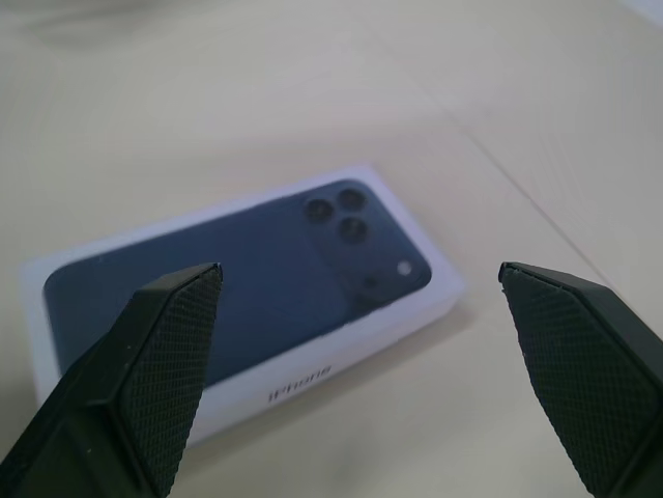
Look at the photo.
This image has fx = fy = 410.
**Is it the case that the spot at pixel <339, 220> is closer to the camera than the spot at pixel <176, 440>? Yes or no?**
no

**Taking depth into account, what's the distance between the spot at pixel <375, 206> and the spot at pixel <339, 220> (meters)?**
Close to 0.023 m.

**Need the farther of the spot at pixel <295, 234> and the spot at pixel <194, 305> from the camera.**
The farther one is the spot at pixel <295, 234>.

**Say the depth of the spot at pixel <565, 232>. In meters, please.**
0.242 m or so.

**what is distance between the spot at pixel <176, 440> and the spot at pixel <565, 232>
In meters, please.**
Somewhere around 0.245 m.

